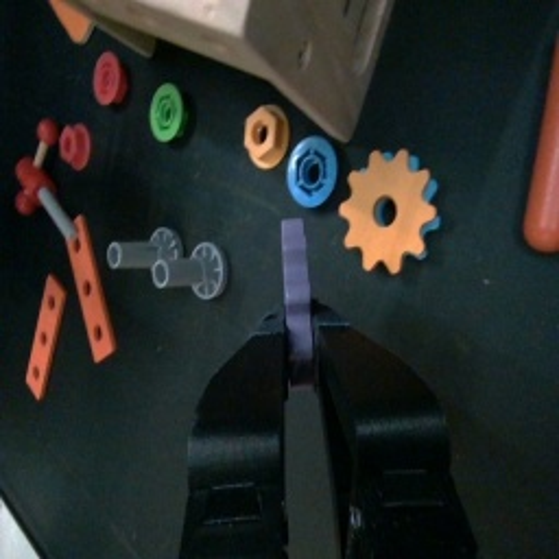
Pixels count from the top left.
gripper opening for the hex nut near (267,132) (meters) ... 0.030
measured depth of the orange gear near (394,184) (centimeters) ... 18.8
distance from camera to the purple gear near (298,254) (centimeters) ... 12.0
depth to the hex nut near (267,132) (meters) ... 0.241
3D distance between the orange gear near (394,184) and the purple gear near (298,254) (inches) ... 3.7
